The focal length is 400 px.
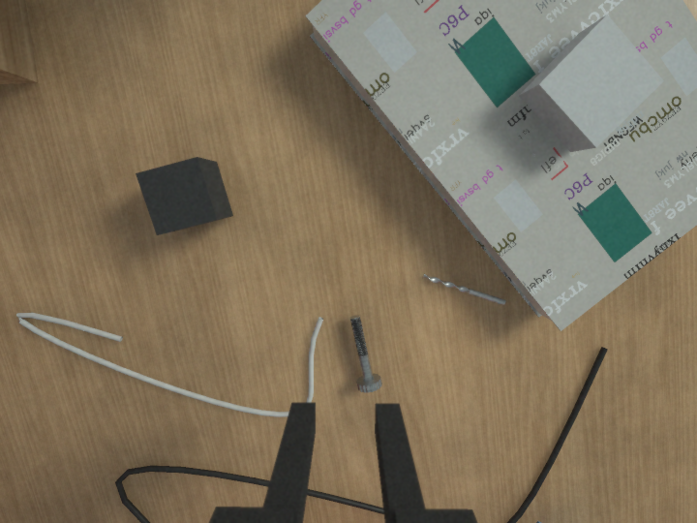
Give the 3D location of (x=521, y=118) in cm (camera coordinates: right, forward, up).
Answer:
(8.2, 19.2, 6.8)

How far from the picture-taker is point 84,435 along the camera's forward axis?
0.242 meters

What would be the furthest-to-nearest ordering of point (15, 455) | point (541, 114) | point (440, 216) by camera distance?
point (15, 455) > point (440, 216) > point (541, 114)

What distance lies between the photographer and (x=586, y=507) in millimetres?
256

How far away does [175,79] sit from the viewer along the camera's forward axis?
0.210m

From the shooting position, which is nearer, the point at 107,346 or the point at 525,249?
the point at 525,249

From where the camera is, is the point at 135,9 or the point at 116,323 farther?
the point at 116,323

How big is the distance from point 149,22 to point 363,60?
0.113 m

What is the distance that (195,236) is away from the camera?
0.223 metres

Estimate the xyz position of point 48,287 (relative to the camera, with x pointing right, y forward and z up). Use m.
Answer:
(-0.168, 0.227, -0.014)

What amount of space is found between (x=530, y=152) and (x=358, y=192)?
8.7cm

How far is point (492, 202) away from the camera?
0.198 m

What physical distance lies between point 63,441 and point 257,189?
192 millimetres

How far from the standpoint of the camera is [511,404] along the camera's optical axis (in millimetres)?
243

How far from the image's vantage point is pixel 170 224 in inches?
7.57

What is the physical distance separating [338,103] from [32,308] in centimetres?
20.6

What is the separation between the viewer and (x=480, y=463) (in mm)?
250
